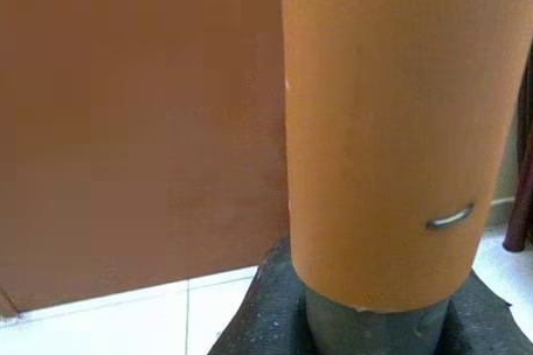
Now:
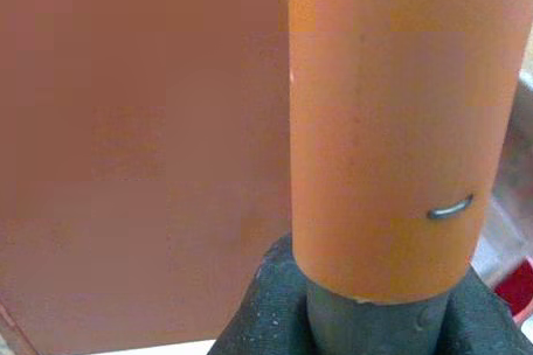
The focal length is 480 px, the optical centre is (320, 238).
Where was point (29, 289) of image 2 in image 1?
[5, 242]
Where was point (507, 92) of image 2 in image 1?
on the gripper
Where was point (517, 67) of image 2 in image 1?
on the gripper
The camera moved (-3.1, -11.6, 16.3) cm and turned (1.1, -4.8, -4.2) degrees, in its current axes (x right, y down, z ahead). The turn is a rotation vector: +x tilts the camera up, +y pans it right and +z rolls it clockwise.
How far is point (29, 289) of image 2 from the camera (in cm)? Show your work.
In image 1: (5, 242)
Lens distortion: small
Without the rotation = (5, 242) rotated by (-1.1, 4.8, 4.2) degrees = (60, 230)
Shift in y = 230 - 289 = -59 px
Pixels from centre = 230 - 238 = -8 px
Depth = (focal length * move down - pixels from centre * move ahead) / shift = (480 * (-11.6) - (-8) * 16.3) / (-59) = (-5568 - (-130.4)) / (-59) = -5437.6 / (-59) = 92.2 cm
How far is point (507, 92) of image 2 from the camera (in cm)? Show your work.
In image 1: it moves with the camera, so can't triangulate
Depth by eye ~ 5.7 cm
